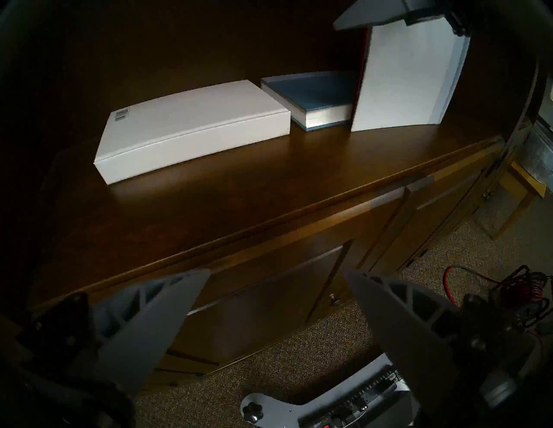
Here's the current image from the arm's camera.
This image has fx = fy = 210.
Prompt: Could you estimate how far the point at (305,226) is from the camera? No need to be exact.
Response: 8 inches

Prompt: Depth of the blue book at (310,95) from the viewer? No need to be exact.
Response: 12 inches

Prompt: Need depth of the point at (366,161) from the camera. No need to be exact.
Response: 10 inches

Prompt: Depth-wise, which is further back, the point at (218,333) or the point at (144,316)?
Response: the point at (218,333)

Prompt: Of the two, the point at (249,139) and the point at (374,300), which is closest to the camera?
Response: the point at (374,300)

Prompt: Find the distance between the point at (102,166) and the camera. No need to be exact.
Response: 8 inches

